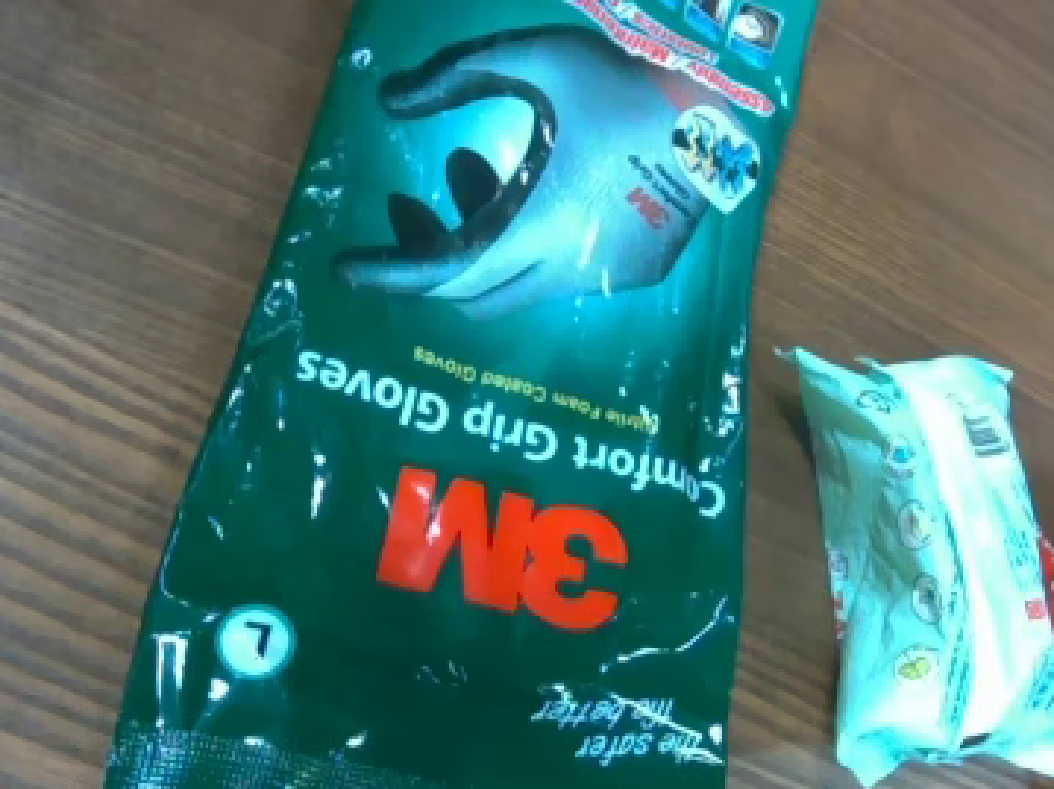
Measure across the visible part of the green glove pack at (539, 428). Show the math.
True size: about 13.2 cm
Opposite edges: (229, 380), (745, 460)
Apparent size = sqrt((745 - 229)^2 + (460 - 380)^2) = 522 px
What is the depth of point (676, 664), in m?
0.233
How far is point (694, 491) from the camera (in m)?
0.246
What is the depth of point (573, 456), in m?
0.237
